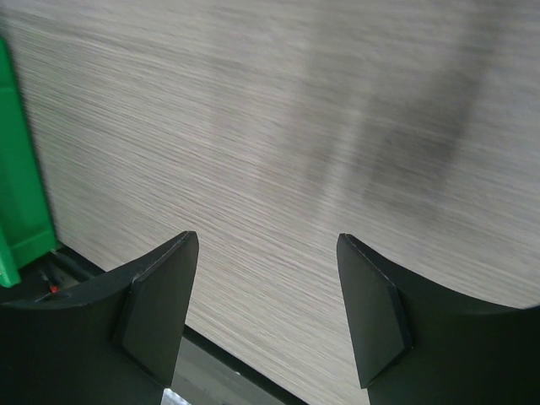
measured depth of the surface at (150, 170) ... 9.4 in.
the surface at (313, 169) camera distance ... 6.8 in.
the surface at (243, 254) camera depth ... 8.9 in.
the surface at (220, 29) observed depth ... 6.5 in.
